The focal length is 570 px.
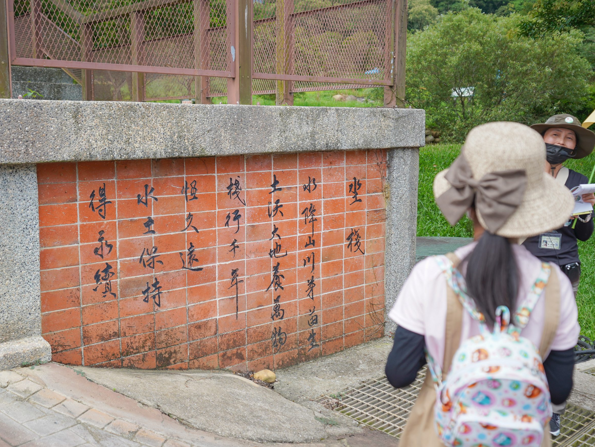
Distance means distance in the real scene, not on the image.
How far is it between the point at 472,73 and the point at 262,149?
14.1m

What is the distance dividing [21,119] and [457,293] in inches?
100

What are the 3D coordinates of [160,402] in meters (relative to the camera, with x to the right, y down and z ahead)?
(-0.76, 0.99, 3.17)

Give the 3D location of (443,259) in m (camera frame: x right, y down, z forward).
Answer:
(0.42, 0.10, 1.63)

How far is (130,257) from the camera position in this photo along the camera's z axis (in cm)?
371

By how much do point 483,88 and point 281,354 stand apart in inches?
549

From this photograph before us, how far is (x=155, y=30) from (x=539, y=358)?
3.39 meters

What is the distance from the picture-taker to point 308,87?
199 inches

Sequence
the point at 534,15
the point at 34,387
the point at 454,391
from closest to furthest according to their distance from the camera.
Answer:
the point at 454,391 → the point at 34,387 → the point at 534,15

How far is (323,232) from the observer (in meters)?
4.80

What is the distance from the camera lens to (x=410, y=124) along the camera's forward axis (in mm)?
5178

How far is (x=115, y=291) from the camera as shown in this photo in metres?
3.66

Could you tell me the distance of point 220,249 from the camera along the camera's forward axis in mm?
4138

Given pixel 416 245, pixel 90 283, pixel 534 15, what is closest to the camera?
pixel 90 283

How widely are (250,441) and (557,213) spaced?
211 cm

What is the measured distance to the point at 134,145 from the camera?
3.52 metres

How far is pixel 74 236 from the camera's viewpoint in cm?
347

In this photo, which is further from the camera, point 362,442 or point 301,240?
point 301,240

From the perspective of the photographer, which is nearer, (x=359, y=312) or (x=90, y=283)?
(x=90, y=283)

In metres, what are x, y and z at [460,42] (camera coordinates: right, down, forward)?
(4.78, -5.31, 16.71)

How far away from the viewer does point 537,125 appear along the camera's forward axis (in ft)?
12.0

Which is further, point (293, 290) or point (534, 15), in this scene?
point (534, 15)

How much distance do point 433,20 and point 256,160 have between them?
101 feet
